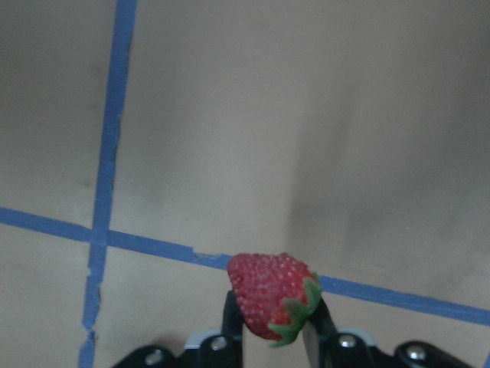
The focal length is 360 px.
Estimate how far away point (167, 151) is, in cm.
19.0
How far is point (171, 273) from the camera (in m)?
0.206
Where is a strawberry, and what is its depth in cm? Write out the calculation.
Pixel: (276, 290)
Edges: (264, 254), (295, 338)
Apparent size = √((295 − 264)² + (338 − 254)²) = 90 px
Actual size ≈ 3.1 cm
Depth = focal length × actual size ÷ apparent size = 360 × 3.1 ÷ 90 = 12.4 cm
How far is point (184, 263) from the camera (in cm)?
20.4
